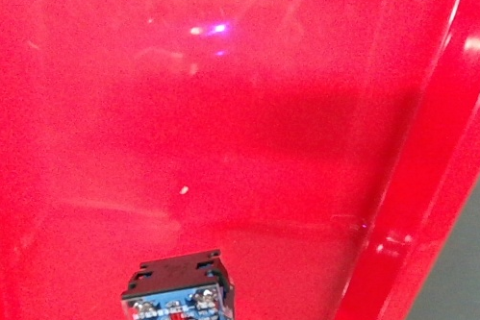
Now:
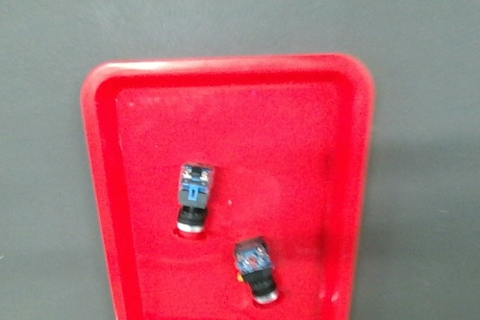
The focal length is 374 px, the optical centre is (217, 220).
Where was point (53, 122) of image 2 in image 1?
out of view
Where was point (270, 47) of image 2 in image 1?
out of view
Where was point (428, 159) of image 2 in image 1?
out of view
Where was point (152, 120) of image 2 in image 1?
out of view
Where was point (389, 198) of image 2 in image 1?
[473, 224]
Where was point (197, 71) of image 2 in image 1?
out of view
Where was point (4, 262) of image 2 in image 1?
out of view
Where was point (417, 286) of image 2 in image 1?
out of view
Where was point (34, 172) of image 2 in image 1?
out of view
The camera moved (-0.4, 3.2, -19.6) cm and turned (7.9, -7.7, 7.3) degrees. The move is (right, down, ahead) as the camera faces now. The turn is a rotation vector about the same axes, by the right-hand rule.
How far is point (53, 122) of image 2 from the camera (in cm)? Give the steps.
In image 1: out of view, so can't triangulate
Depth: about 39.0 cm
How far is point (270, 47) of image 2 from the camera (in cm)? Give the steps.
In image 1: out of view, so can't triangulate
Depth: about 34.2 cm
